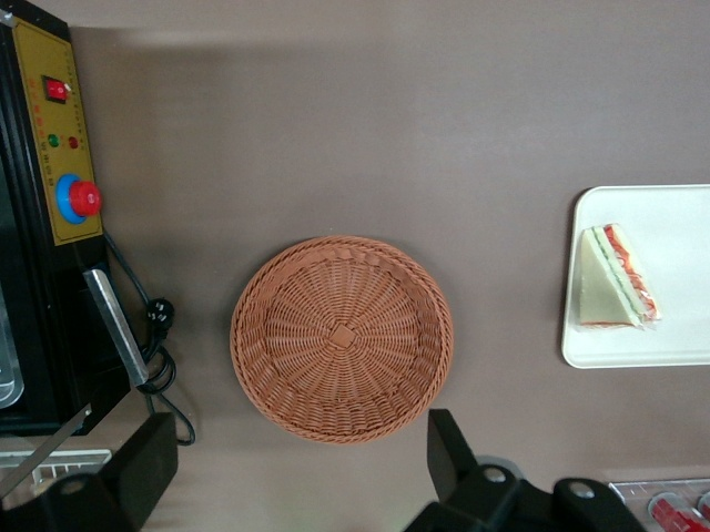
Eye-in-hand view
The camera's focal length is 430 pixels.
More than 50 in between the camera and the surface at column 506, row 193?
No
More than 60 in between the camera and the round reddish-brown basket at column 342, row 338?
No
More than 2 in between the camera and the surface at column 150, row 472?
Yes
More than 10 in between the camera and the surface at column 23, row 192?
Yes
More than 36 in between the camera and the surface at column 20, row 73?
No
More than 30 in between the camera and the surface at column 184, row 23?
No
